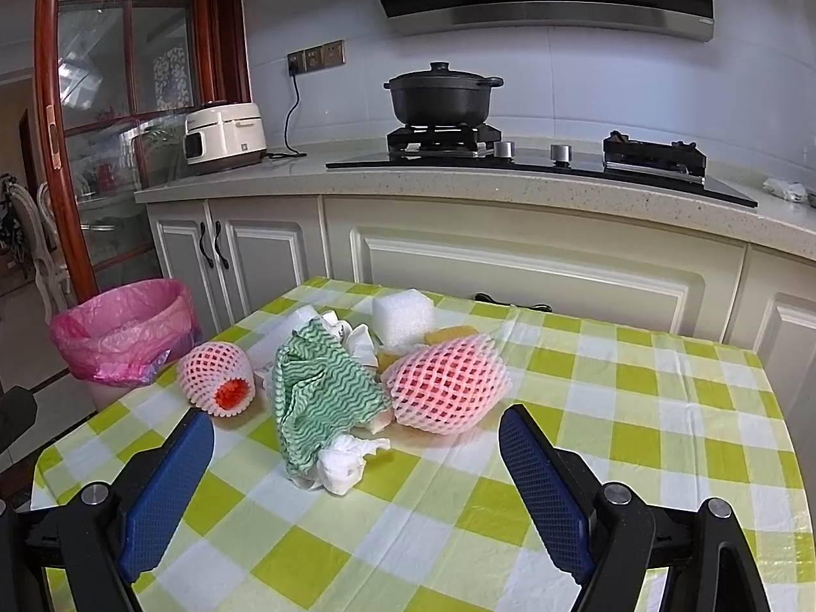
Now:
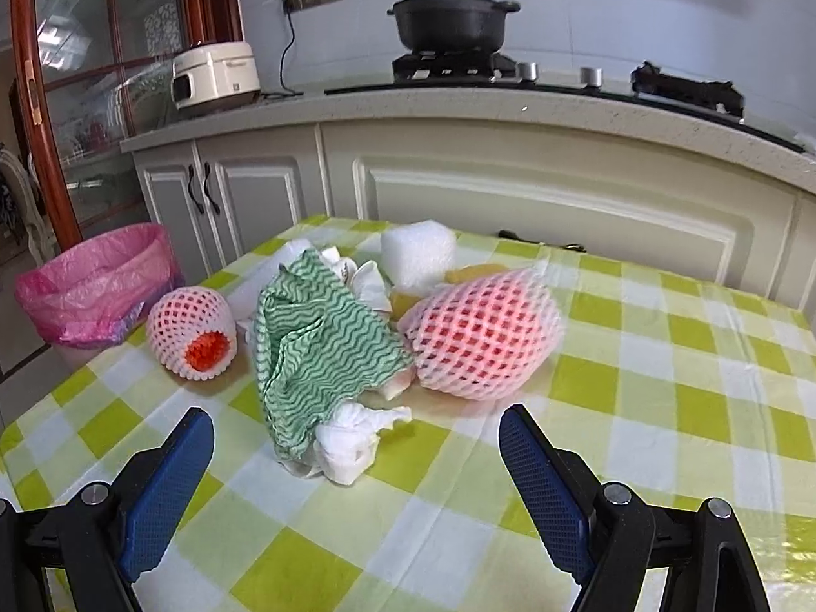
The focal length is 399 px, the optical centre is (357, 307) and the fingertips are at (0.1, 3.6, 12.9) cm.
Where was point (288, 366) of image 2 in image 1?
[298, 406]
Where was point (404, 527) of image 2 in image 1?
[383, 525]
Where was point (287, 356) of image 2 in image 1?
[297, 399]
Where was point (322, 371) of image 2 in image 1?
[323, 411]
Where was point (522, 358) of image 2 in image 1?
[474, 402]
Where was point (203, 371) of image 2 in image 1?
[227, 410]
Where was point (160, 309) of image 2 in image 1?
[192, 358]
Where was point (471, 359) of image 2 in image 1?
[434, 403]
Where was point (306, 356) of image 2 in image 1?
[312, 400]
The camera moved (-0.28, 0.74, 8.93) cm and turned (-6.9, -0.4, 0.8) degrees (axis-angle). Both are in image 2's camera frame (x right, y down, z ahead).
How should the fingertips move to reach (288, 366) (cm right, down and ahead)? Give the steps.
Same point in image 1: (298, 406)
Lens distortion: small
Without the rotation = (298, 406) rotated by (6.9, 0.4, -0.8) degrees = (303, 357)
Parallax in x = 303 - 288 = 15 px
Pixels from centre = 303 - 357 = -54 px
Depth = (focal length * move right - pixels from centre * move ahead) / parallax = (399 * (-0.28) - (-54) * 8.93) / 15 = (-111.72 - (-482.22)) / 15 = 370.5 / 15 = 24.7 cm
Right of the camera = (x - centre x) * depth / focal length = (288 - 357) * 24.7 / 399 = -4.3 cm
Down from the camera = (y - centre y) * depth / focal length = (366 - 307) * 24.7 / 399 = 3.7 cm
From the fingertips = (right, down, depth) - fingertips = (-4.3, 3.7, 24.7) - (0.1, 3.6, 12.9) = (-4.4, 0.1, 11.8) cm
If I closed now, would that point be between the fingertips? no
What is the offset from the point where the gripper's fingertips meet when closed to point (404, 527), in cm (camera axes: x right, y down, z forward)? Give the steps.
Same point in image 1: (383, 525)
Lens distortion: too large to triangulate
Depth by eye ~ 20.3 cm
Right of the camera ~ 2.7 cm
Down from the camera ~ 12.7 cm
From the fingertips = (right, down, depth) - fingertips = (2.7, 12.7, 20.3) - (0.1, 3.6, 12.9) = (2.6, 9.1, 7.4) cm
If I closed now, would that point be between the fingertips? no
